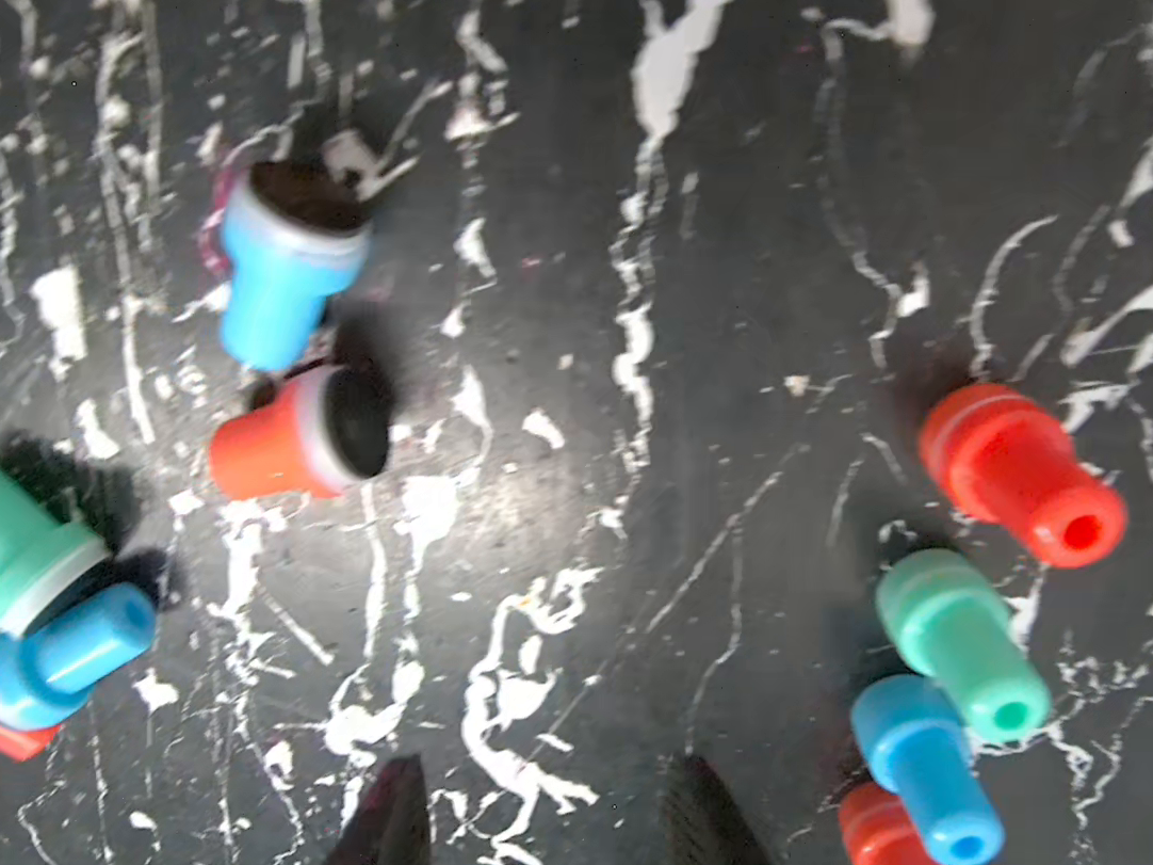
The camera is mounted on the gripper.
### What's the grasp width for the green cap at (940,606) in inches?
0.9 inches

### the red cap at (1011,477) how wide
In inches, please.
1.0 inches

